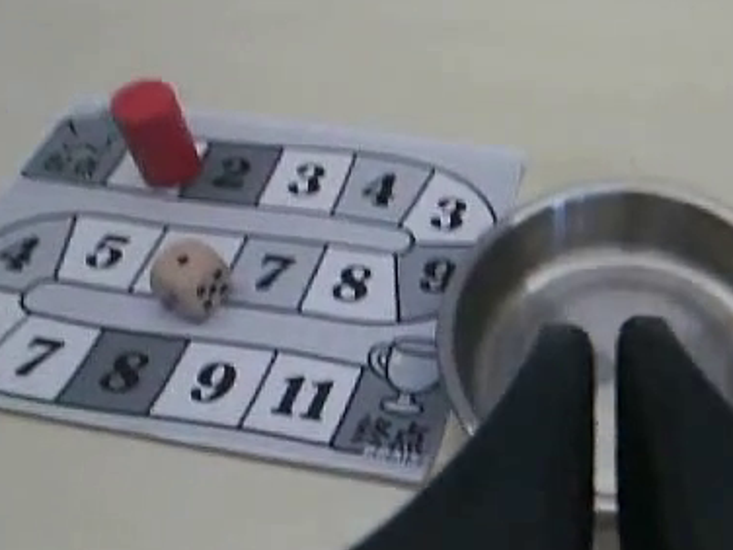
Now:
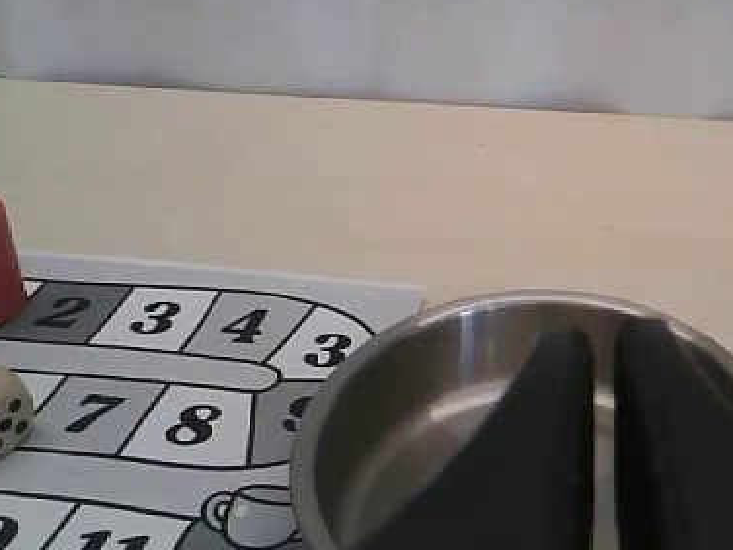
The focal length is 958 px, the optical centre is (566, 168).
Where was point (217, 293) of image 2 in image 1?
[353, 155]
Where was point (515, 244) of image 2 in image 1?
[601, 100]
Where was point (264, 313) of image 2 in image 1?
[393, 175]
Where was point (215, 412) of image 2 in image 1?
[367, 272]
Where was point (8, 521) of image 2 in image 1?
[228, 367]
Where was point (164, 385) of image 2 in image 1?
[324, 246]
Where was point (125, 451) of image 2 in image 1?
[304, 307]
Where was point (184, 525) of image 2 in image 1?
[357, 372]
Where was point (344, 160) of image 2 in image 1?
[442, 2]
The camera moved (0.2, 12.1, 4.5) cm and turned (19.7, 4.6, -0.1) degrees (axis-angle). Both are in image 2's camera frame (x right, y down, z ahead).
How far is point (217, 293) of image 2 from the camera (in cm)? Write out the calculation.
In image 1: (353, 155)
Lens distortion: small
Without the rotation = (353, 155) rotated by (-19.7, -4.6, 0.1) degrees = (255, 500)
Parallax in y = 500 - 293 = 207 px
Pixels from centre = 500 - 168 = 332 px
Depth = (focal length × move down - pixels from centre × move ahead) / parallax = (958 × 12.1 - 332 × 4.5) / 207 = (11591.8 - 1494) / 207 = 10097.8 / 207 = 48.8 cm
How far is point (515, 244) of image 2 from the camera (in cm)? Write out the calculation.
In image 1: (601, 100)
Lens distortion: small
Without the rotation = (601, 100) rotated by (-19.7, -4.6, 0.1) degrees = (523, 436)
Parallax in y = 436 - 244 = 192 px
Pixels from centre = 436 - 168 = 268 px
Depth = (focal length × move down - pixels from centre × move ahead) / parallax = (958 × 12.1 - 268 × 4.5) / 192 = (11591.8 - 1206) / 192 = 10385.8 / 192 = 54.1 cm
